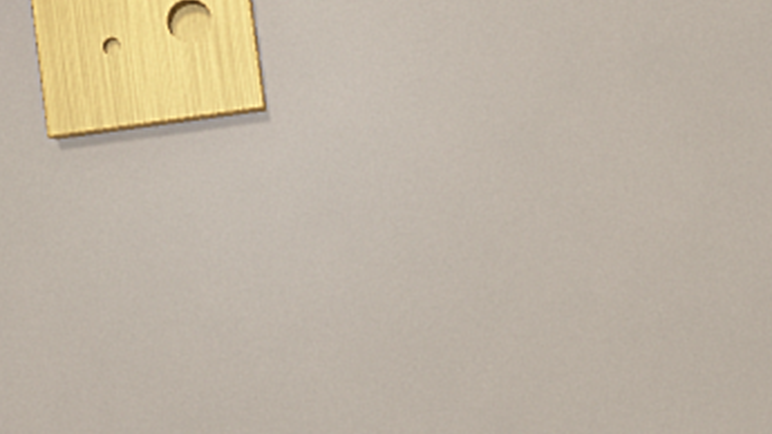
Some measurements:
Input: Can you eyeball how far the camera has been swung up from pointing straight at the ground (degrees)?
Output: ~5 deg
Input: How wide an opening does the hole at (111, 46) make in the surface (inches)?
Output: ~0.2in
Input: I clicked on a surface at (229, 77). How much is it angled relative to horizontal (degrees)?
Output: ~0 deg
